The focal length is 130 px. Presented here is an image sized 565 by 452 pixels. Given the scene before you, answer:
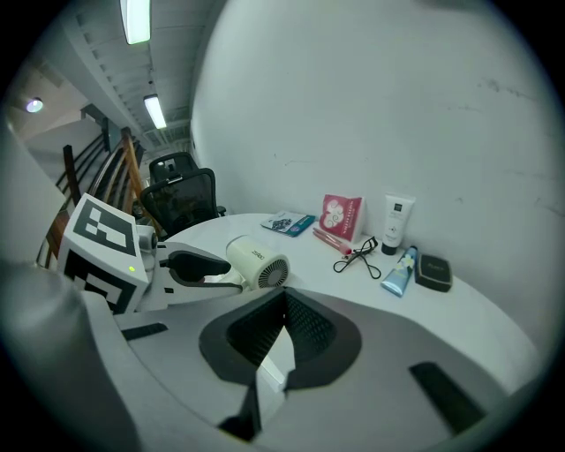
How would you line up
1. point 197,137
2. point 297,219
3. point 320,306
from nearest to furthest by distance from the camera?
point 320,306 < point 297,219 < point 197,137

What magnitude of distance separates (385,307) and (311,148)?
370 millimetres

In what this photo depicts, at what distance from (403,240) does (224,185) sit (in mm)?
1312

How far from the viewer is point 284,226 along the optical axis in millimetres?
387

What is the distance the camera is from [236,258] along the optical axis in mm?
207

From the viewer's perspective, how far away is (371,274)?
194 millimetres

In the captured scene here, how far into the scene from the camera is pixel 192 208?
0.851 meters

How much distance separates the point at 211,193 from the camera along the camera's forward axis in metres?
0.909

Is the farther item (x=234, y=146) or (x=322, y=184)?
(x=234, y=146)

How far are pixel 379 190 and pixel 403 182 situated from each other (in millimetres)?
51

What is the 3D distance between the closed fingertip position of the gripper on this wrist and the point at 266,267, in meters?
0.069

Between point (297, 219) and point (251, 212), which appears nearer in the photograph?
point (297, 219)

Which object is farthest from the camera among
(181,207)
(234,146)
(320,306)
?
(181,207)

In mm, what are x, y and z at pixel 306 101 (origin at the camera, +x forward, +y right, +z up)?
(263, 59, 310)

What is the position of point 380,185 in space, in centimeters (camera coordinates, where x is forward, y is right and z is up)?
(22.5, 19.1, 7.6)

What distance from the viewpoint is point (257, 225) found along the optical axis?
447 mm

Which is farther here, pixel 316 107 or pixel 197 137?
pixel 197 137

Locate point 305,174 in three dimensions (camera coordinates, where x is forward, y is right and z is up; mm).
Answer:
(376, 64, 147)

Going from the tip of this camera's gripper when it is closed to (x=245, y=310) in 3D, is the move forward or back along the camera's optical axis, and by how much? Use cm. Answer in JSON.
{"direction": "back", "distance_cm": 3.5}

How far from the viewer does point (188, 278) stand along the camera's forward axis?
16.1cm

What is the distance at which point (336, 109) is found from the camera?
0.731ft

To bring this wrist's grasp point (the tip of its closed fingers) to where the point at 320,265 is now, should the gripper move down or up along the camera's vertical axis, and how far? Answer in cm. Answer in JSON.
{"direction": "down", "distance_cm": 2.5}

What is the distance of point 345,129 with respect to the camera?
23.1cm

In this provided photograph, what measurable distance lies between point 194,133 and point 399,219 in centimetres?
301.3

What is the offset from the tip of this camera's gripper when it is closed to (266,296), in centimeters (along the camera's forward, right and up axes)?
(-1.6, -0.6, 0.1)

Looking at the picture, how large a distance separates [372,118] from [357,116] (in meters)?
0.031

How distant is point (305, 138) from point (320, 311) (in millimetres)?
379
